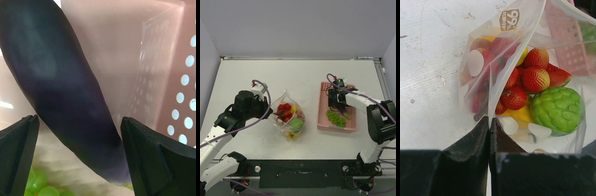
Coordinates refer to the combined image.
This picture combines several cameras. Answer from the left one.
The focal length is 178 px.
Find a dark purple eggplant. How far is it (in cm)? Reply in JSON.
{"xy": [62, 86], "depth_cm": 10.9}
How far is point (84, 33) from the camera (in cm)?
14.0
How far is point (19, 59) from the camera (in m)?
0.105
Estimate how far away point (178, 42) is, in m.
0.146
